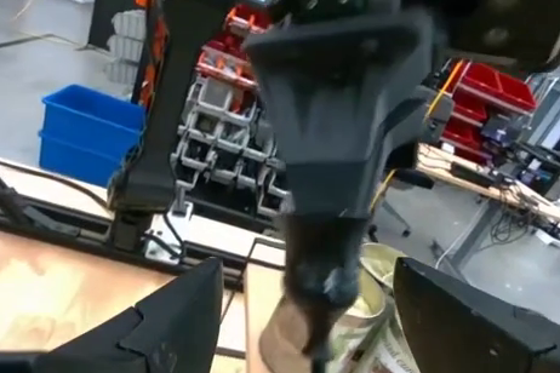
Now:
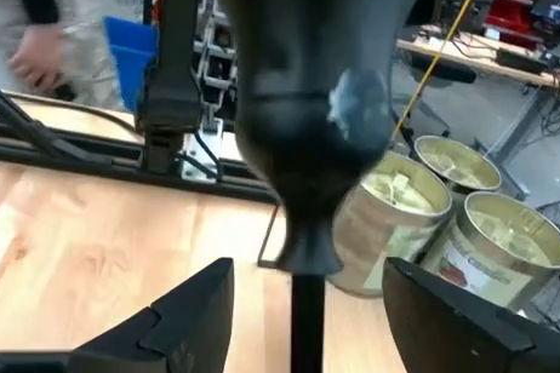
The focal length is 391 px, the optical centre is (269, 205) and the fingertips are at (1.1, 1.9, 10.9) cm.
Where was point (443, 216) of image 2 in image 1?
[376, 318]
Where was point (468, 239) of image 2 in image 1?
[397, 341]
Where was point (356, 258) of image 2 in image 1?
[298, 353]
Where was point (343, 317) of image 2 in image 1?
out of view
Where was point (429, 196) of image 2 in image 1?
[367, 299]
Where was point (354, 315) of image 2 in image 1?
out of view
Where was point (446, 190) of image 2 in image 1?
[382, 294]
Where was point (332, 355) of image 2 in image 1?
out of view
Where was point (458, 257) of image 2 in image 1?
[389, 358]
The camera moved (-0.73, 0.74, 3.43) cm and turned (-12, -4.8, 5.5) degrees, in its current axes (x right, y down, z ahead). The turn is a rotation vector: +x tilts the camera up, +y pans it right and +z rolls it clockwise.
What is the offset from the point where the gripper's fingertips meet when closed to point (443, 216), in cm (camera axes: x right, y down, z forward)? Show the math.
In image 1: (376, 318)
Lens distortion: small
Corrected for the turn = (376, 318) rotated by (12, 4.8, -5.5) degrees = (414, 223)
Disparity in x = 414 − 443 = -29 px
Pixels from centre = 414 − 269 = 145 px
Depth = (focal length × move right − pixels from centre × move ahead) ÷ disparity = (391 × (-0.73) − 145 × 3.43) ÷ (-29) = (-285.43 − 497.35) ÷ (-29) = -782.78 ÷ (-29) = 27.0 cm
Right of the camera = (x − centre x) × depth ÷ focal length = (443 − 269) × 27.0 ÷ 391 = 12.0 cm
Down from the camera = (y − centre y) × depth ÷ focal length = (216 − 205) × 27.0 ÷ 391 = 0.8 cm
Offset = (right, down, depth) − fingertips = (12.0, 0.8, 27.0) − (1.1, 1.9, 10.9) = (10.9, -1.1, 16.1) cm
Between the fingers? no
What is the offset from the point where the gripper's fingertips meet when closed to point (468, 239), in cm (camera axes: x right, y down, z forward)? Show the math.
In image 1: (397, 341)
Lens distortion: small
Corrected for the turn = (397, 341) rotated by (12, 4.8, -5.5) degrees = (436, 243)
Disparity in x = 436 − 468 = -32 px
Pixels from centre = 436 − 269 = 167 px
Depth = (focal length × move right − pixels from centre × move ahead) ÷ disparity = (391 × (-0.73) − 167 × 3.43) ÷ (-32) = (-285.43 − 572.81) ÷ (-32) = -858.24 ÷ (-32) = 26.8 cm
Right of the camera = (x − centre x) × depth ÷ focal length = (468 − 269) × 26.8 ÷ 391 = 13.6 cm
Down from the camera = (y − centre y) × depth ÷ focal length = (239 − 205) × 26.8 ÷ 391 = 2.3 cm
Offset = (right, down, depth) − fingertips = (13.6, 2.3, 26.8) − (1.1, 1.9, 10.9) = (12.5, 0.4, 15.9) cm
Between the fingers? no
